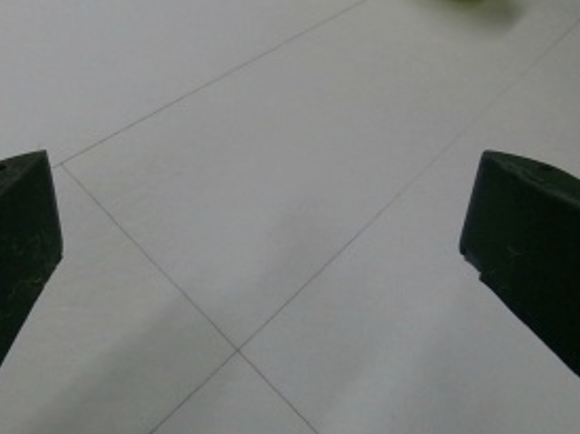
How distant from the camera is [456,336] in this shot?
0.498ft

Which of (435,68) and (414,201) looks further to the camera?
(435,68)

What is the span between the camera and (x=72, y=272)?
0.425ft

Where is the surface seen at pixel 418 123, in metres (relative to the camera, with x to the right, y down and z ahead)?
(0.056, -0.042, 0.210)

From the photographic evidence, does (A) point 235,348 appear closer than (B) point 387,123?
Yes

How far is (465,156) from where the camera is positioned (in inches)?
8.01

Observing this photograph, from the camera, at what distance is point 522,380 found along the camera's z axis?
0.149 metres

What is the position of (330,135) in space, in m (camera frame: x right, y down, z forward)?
(0.016, -0.034, 0.192)

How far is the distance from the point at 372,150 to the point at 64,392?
0.142 m

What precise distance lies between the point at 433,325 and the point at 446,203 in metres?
0.053

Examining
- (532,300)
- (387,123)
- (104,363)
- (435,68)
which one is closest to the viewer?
(532,300)

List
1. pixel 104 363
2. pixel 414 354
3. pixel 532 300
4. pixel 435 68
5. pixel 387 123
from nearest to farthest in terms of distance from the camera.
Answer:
1. pixel 532 300
2. pixel 104 363
3. pixel 414 354
4. pixel 387 123
5. pixel 435 68

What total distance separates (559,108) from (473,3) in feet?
0.304

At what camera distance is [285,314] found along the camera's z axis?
139mm

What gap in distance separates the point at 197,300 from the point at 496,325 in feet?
0.320

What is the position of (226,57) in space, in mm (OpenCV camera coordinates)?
(-29, -73, 206)

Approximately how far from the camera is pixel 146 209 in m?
0.149

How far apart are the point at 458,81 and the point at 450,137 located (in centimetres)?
4.5

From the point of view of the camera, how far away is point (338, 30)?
0.788 ft

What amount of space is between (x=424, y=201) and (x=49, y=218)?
0.454 feet

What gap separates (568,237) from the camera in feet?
0.249

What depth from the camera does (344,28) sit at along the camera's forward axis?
242 millimetres

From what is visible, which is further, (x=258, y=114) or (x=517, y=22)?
(x=517, y=22)
